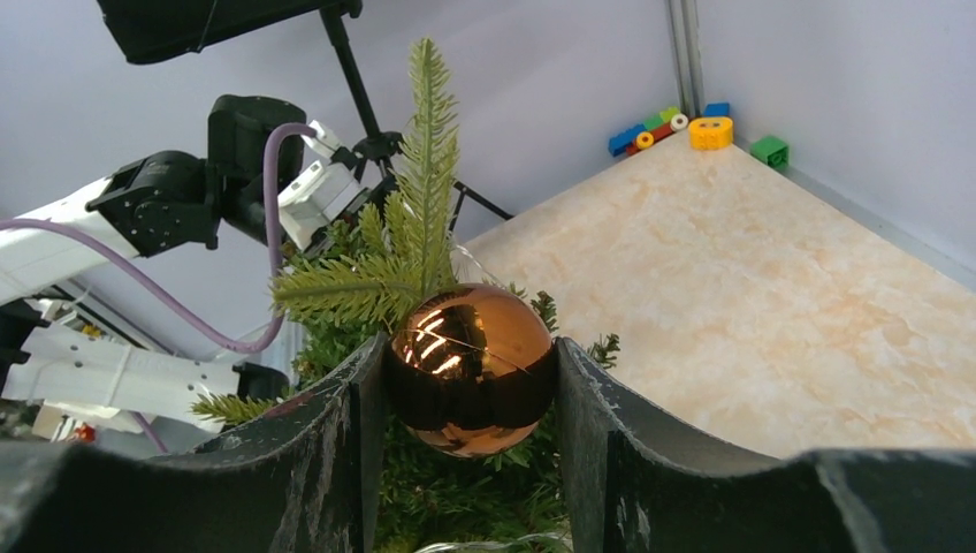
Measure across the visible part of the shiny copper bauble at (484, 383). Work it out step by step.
Physical size ≈ 4.3 cm
Endpoints: (417, 310), (529, 433)
Size in pixels = √((529 - 417)² + (433 - 310)²) = 166 px
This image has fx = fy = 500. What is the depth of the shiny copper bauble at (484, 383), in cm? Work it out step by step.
Depth = focal length · physical size / size in pixels = 500 · 4.3 / 166 = 13.0 cm
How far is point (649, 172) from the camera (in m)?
0.790
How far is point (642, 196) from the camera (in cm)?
75.8
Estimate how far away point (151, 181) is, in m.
0.386
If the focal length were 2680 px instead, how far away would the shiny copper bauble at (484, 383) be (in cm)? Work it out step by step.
Depth = focal length · physical size / size in pixels = 2680 · 4.3 / 166 = 69.4 cm
